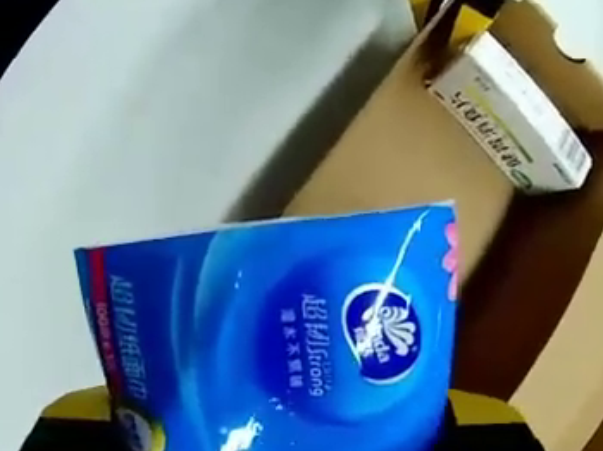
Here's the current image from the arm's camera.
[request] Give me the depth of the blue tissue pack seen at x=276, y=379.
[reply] 7.2 centimeters.
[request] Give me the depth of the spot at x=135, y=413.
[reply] 7.2 centimeters.
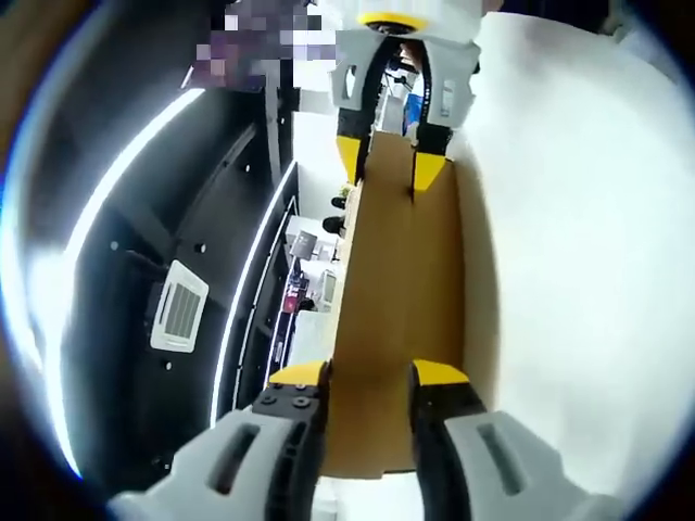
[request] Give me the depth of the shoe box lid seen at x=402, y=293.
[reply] 14.9 centimeters.
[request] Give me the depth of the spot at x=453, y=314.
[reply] 15.5 centimeters.
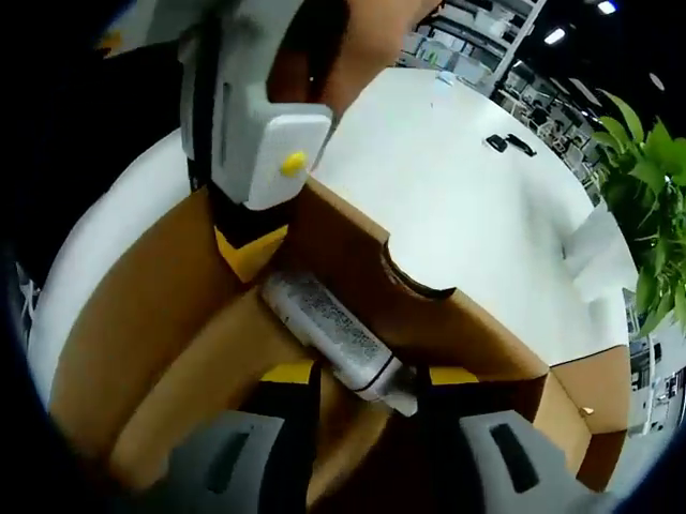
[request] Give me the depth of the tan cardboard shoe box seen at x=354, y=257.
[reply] 9.1 centimeters.
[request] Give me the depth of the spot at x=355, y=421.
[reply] 11.8 centimeters.
